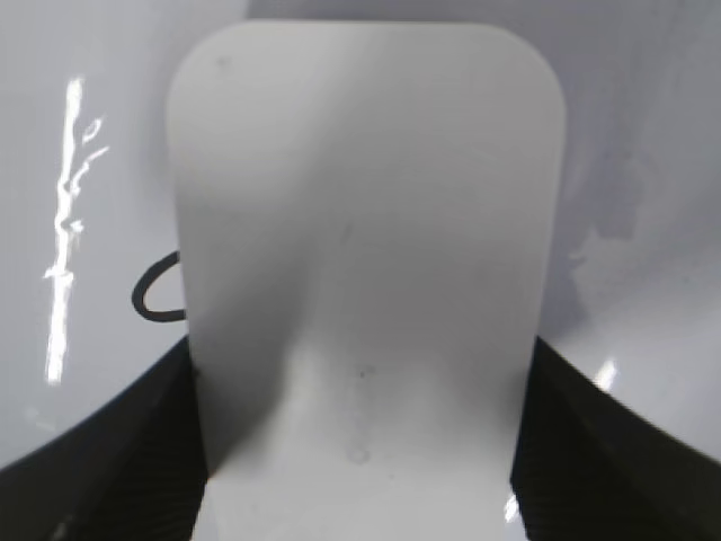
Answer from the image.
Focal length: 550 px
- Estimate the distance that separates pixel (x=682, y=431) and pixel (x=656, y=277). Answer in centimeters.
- 4.9 centimeters.
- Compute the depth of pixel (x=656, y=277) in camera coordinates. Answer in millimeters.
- 130 millimeters.
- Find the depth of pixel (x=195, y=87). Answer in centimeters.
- 8.1 centimeters.
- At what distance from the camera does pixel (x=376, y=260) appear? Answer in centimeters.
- 8.8 centimeters.
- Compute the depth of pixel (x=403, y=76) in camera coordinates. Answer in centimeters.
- 7.9 centimeters.
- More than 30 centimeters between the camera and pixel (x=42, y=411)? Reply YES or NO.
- NO.
